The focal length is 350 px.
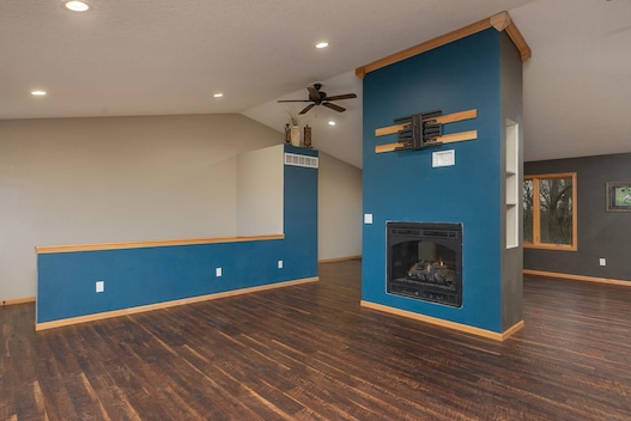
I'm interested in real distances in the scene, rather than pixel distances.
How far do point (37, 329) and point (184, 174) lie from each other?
3619 millimetres

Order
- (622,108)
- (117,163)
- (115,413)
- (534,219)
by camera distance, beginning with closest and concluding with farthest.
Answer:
(115,413)
(622,108)
(117,163)
(534,219)

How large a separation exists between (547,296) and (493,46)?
393 centimetres

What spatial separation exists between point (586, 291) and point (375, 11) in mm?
5613

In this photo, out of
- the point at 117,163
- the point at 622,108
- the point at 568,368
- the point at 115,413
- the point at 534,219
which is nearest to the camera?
the point at 115,413

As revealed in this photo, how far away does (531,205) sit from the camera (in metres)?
7.49

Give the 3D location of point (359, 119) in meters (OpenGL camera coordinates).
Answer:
(0.79, 1.66, -6.46)

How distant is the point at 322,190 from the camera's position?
894cm

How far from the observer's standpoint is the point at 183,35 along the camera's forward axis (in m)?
3.06

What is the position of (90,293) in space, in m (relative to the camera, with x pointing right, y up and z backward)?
(-2.73, -1.01, -4.17)

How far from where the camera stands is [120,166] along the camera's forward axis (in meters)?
5.97

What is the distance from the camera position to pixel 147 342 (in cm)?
347

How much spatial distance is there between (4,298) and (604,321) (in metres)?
7.98

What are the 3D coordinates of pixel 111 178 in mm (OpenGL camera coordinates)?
(-3466, 538, -5883)

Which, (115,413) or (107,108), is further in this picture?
(107,108)

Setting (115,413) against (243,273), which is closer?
(115,413)

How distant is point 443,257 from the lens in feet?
13.9

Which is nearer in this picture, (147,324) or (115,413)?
(115,413)

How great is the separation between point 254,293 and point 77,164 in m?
3.53

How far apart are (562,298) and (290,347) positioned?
4.39 meters

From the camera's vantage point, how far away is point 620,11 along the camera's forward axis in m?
3.33

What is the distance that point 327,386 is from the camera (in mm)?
2616

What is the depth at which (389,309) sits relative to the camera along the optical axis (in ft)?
14.9
